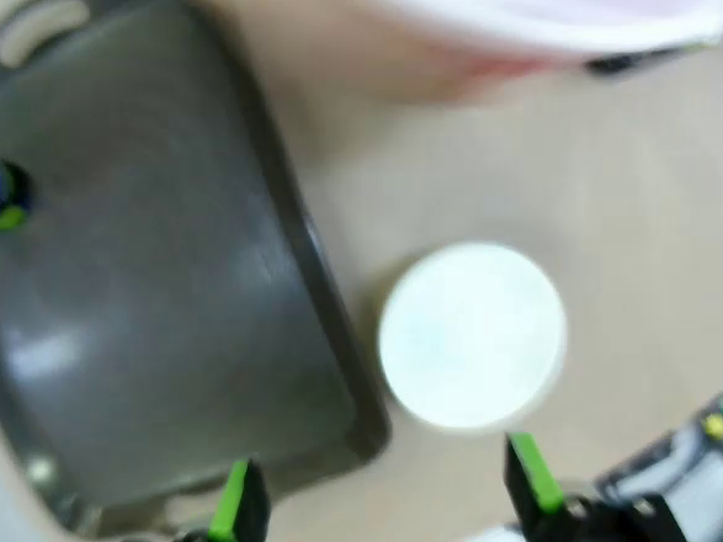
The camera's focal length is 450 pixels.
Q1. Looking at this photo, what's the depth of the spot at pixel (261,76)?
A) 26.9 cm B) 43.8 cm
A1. A

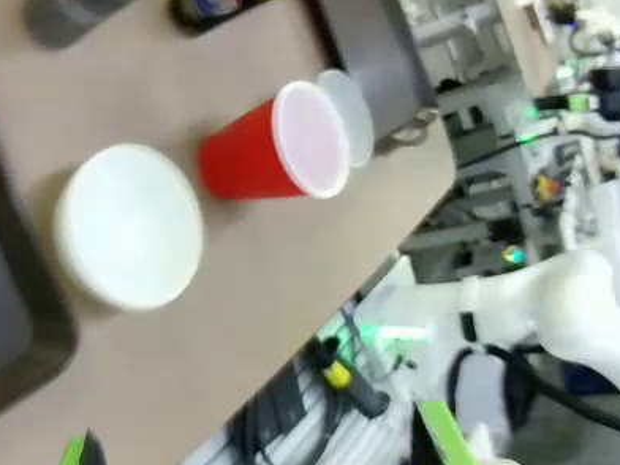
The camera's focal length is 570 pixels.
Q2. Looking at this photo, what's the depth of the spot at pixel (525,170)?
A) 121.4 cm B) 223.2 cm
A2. B

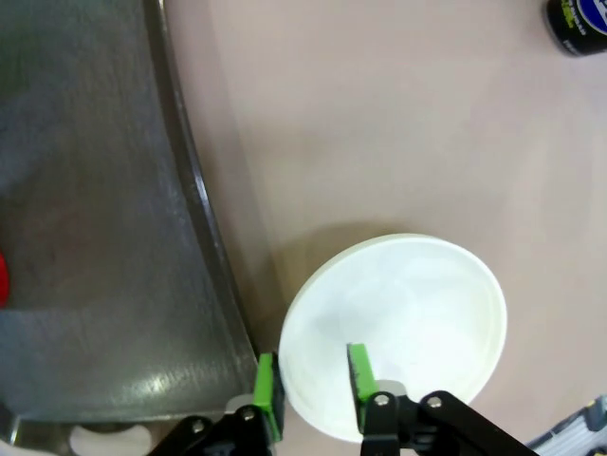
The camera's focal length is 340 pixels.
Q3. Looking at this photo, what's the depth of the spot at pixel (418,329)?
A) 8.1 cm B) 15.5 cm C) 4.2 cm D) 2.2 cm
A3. B

